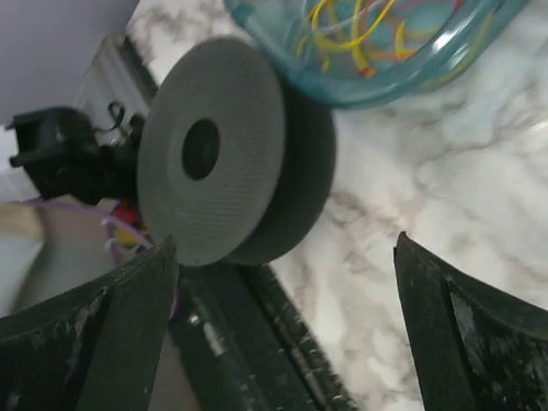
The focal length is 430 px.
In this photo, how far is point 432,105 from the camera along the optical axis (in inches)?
11.93

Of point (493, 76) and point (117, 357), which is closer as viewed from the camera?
point (117, 357)

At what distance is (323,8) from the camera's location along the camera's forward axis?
37.3cm

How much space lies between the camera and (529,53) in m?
0.26

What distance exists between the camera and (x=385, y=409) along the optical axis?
305mm

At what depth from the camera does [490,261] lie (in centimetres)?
26.6

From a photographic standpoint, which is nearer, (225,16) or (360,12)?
(360,12)

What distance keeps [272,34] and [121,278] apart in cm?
24.8

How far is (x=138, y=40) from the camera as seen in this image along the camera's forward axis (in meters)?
0.61

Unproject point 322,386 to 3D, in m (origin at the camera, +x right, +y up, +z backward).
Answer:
(0.039, -0.144, -0.344)

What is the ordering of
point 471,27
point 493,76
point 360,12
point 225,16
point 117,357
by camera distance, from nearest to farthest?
point 117,357, point 471,27, point 493,76, point 360,12, point 225,16

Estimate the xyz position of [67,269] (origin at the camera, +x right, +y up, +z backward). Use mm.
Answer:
(-310, -95, -668)

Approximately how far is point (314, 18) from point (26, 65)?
0.50m

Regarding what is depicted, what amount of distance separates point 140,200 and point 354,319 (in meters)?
0.23

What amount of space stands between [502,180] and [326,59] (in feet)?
0.60

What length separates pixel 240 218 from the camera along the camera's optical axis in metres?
0.33

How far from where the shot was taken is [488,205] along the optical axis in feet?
0.89

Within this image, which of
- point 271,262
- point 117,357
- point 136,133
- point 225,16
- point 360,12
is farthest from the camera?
point 136,133

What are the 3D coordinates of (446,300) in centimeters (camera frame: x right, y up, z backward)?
(3.8, -2.1, -9.2)

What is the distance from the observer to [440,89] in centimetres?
30.0

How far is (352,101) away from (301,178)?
0.12 metres
